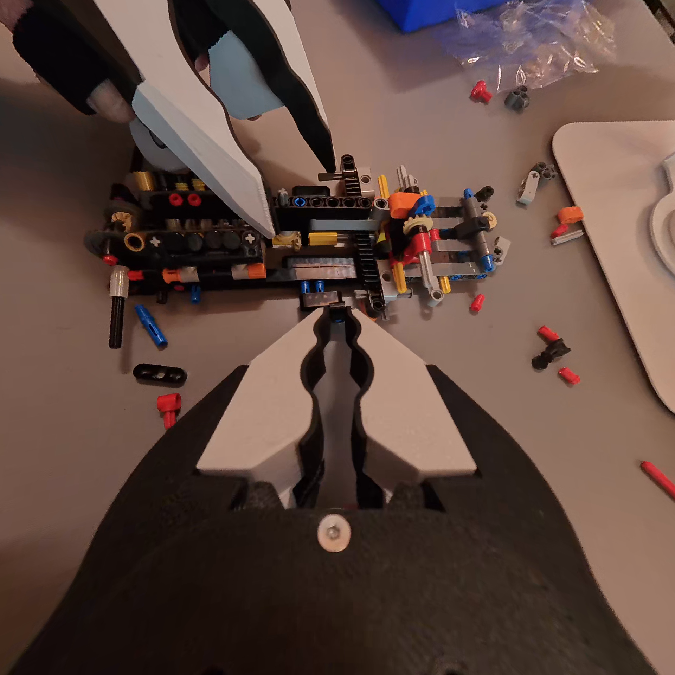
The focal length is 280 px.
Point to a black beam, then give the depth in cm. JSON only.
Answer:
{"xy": [160, 374], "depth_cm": 14.0}

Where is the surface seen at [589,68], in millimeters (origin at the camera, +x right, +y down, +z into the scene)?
(207, -221, 233)

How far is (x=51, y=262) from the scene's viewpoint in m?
0.15

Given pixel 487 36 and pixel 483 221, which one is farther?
pixel 487 36

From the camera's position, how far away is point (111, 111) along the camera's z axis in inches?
4.26

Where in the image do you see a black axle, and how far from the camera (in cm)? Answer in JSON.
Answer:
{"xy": [116, 321], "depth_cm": 13.0}

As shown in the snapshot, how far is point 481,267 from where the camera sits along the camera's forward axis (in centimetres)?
16.3

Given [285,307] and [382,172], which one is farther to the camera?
[382,172]

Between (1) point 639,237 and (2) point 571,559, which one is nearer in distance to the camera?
(2) point 571,559

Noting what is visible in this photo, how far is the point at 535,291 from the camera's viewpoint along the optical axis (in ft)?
0.59

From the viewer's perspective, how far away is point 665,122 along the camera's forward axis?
0.757 ft

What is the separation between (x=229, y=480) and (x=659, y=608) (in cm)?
22.4

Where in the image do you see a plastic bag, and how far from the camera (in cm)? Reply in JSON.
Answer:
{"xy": [529, 44], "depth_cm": 22.9}

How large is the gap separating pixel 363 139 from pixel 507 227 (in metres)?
0.12

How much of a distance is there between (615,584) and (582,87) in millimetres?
351

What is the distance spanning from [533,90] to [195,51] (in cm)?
25.2

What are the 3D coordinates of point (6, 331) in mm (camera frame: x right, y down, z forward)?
(-161, -3, 138)

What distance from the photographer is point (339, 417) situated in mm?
147

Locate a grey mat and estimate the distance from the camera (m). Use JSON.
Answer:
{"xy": [621, 219], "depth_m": 0.200}

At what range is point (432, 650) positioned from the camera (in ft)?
0.12

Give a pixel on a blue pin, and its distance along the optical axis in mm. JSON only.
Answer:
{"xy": [151, 325], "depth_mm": 141}

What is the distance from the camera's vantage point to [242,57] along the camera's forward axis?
13.8 cm
